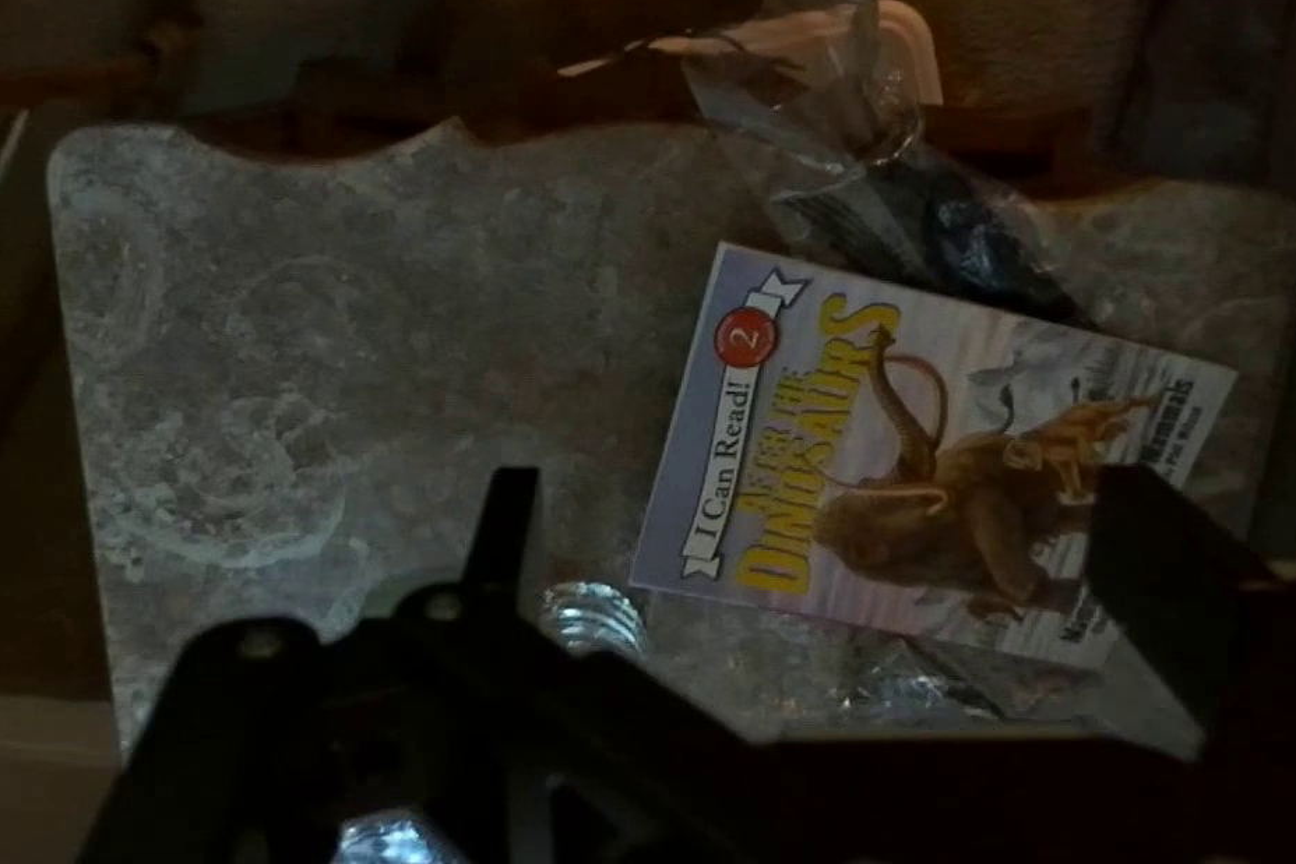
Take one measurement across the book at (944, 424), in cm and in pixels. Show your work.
Physical size ≈ 15.3 cm
Edges: (894, 631), (973, 305)
Apparent size = sqrt((973 - 894)^2 + (631 - 305)^2) = 335 px
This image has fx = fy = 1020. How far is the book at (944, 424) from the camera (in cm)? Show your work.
Distance from the camera = focal length * physical size / apparent size = 1020 * 15.3 / 335 = 46.6 cm
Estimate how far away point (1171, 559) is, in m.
0.137
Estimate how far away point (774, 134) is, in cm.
36.9
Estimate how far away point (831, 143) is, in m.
0.374
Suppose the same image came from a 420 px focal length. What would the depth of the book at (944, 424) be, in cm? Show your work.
Distance from the camera = focal length * physical size / apparent size = 420 * 15.3 / 335 = 19.2 cm
